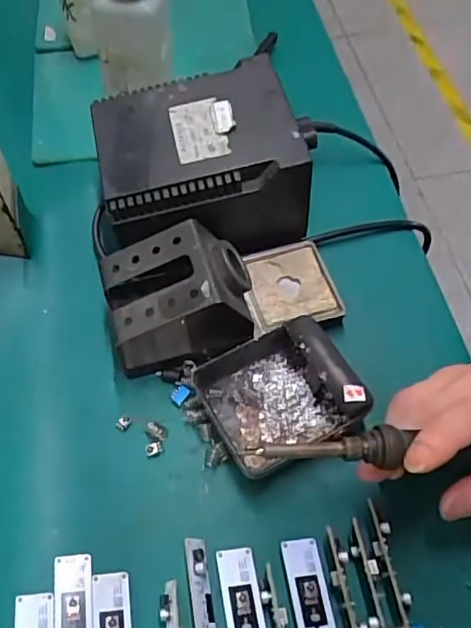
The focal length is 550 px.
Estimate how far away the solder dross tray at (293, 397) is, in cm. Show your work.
Edges: (216, 431), (347, 362)
True size: about 9.6 cm
Size in the image = sqrt((347 - 216)^2 + (431 - 362)^2) = 148 px
Distance from the camera = focal length * true size / size in the image = 550 * 9.6 / 148 = 35.7 cm
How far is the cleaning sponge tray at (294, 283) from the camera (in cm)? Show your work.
Edges: (245, 299), (332, 278)
True size: about 6.6 cm
Size in the image = sqrt((332 - 245)^2 + (299 - 278)^2) = 89 px
Distance from the camera = focal length * true size / size in the image = 550 * 6.6 / 89 = 40.8 cm
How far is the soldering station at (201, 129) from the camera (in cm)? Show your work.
Edges: (95, 143), (307, 143)
True size: about 15.8 cm
Size in the image = 307 - 95 = 212 px
Distance from the camera = focal length * true size / size in the image = 550 * 15.8 / 212 = 41.0 cm
